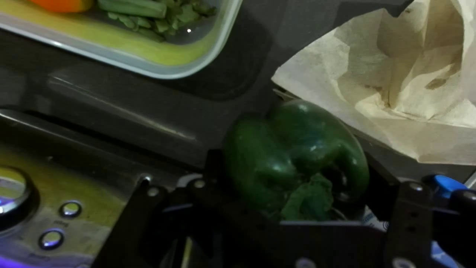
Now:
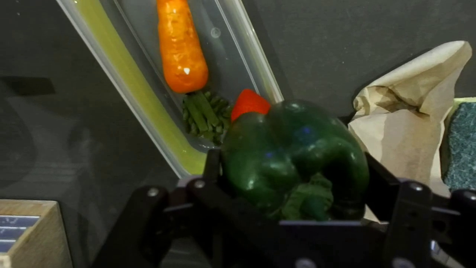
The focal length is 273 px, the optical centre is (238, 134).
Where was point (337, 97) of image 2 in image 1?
out of view
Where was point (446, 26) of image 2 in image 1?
out of view
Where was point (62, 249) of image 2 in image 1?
out of view
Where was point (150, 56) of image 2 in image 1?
out of view
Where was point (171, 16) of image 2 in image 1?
out of view
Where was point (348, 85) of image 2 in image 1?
out of view
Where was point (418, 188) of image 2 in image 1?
on the gripper
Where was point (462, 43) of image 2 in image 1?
out of view
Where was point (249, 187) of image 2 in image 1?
moved
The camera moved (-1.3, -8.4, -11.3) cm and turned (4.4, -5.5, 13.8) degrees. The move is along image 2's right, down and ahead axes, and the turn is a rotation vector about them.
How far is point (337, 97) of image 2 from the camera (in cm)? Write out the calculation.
In image 1: out of view, so can't triangulate
Depth by eye ≈ 29.3 cm
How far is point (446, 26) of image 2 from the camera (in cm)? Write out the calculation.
In image 1: out of view, so can't triangulate
Depth by eye ≈ 26.8 cm
